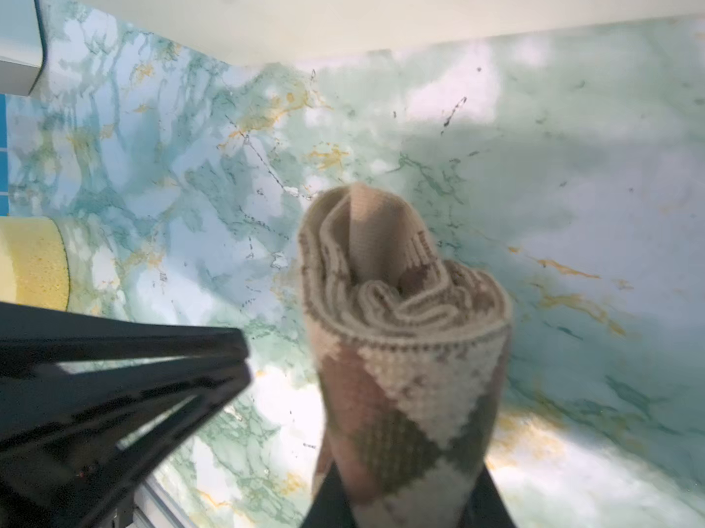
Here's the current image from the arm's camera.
I'd like the distance from the camera to the yellow round sponge at pixel [27, 261]. Answer in cm. Roughly is fine. Format: JSON
Answer:
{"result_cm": 35}
Work out how far the surface at [680, 527] is from the camera's viewpoint. Answer in cm. Roughly is fine. Format: JSON
Answer:
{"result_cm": 9}
how far away is the surface at [621, 358] from the camera in this shot
Answer in cm. Roughly is fine. Format: JSON
Answer:
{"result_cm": 9}
For this image, determine the depth of the surface at [118, 370]. Answer in cm. Roughly is fine. Format: JSON
Answer:
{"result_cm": 11}
Which is closer to the camera if you compare the surface at [301, 317] and the surface at [685, 116]? Format: JSON
Answer:
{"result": "surface at [685, 116]"}
